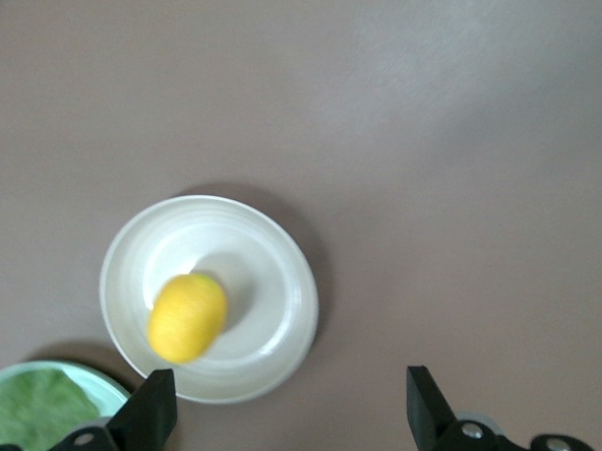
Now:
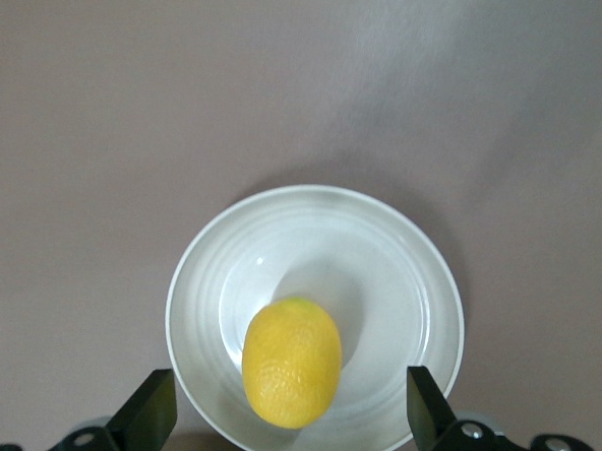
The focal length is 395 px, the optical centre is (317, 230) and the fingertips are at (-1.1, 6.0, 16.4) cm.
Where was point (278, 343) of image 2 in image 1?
[178, 302]
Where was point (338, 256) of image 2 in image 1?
[245, 254]
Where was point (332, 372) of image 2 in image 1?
[210, 333]
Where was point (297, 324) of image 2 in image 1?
[195, 294]
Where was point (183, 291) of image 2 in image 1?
[127, 242]
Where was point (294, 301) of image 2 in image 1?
[201, 277]
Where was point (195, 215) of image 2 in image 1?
[154, 189]
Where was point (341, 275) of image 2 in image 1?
[243, 268]
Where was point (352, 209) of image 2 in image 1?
[263, 227]
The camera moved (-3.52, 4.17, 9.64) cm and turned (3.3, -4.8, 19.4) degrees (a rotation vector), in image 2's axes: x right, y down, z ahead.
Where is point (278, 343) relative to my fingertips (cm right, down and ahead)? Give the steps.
Same point in image 1: (178, 302)
Lens distortion: small
Corrected for the turn = (178, 302) rotated by (-3.3, 4.8, -19.4) degrees = (247, 360)
Disparity in x = 247 - 278 = -31 px
Pixels from centre = 247 - 317 = -70 px
Depth = (focal length × move right - pixels from centre × move ahead) / disparity = (395 × (-3.52) - (-70) × 9.64) / (-31) = (-1390.4 - (-674.8)) / (-31) = -715.6 / (-31) = 23.1 cm
Right of the camera = (x - centre x) × depth / focal length = (278 - 317) × 23.1 / 395 = -2.3 cm
Down from the camera = (y - centre y) × depth / focal length = (343 - 230) × 23.1 / 395 = 6.6 cm
Offset = (right, down, depth) - fingertips = (-2.3, 6.6, 23.1) - (-1.1, 6.0, 16.4) = (-1.2, 0.6, 6.7) cm
Is that point where the fingertips would close? no
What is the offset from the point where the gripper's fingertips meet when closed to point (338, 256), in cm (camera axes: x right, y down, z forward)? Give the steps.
Same point in image 1: (245, 254)
Lens distortion: small
Corrected for the turn = (245, 254) rotated by (-3.3, 4.8, -19.4) degrees = (294, 293)
Disparity in x = 294 - 338 = -44 px
Pixels from centre = 294 - 317 = -23 px
Depth = (focal length × move right - pixels from centre × move ahead) / disparity = (395 × (-3.52) - (-23) × 9.64) / (-44) = (-1390.4 - (-221.72)) / (-44) = -1168.68 / (-44) = 26.6 cm
Right of the camera = (x - centre x) × depth / focal length = (338 - 317) × 26.6 / 395 = 1.4 cm
Down from the camera = (y - centre y) × depth / focal length = (256 - 230) × 26.6 / 395 = 1.8 cm
Offset = (right, down, depth) - fingertips = (1.4, 1.8, 26.6) - (-1.1, 6.0, 16.4) = (2.5, -4.2, 10.2) cm
Is that point where the fingertips would close? no
